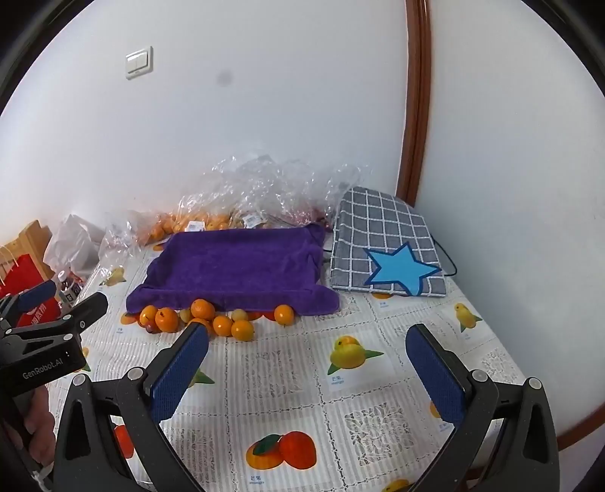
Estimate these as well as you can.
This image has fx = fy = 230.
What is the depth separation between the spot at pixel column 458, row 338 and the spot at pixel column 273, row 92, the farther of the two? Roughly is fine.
About 19 cm.

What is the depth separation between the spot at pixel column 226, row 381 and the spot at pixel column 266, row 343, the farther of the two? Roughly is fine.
About 6 cm.

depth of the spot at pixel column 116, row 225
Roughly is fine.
48 cm.

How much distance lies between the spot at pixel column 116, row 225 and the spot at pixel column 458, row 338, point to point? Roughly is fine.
Looks like 82 cm.

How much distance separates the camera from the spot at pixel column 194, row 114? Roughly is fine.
Estimated at 50 cm.

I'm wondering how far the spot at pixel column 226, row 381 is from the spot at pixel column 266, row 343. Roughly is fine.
It comes to 9 cm.

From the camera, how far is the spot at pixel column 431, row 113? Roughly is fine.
About 53 cm from the camera.

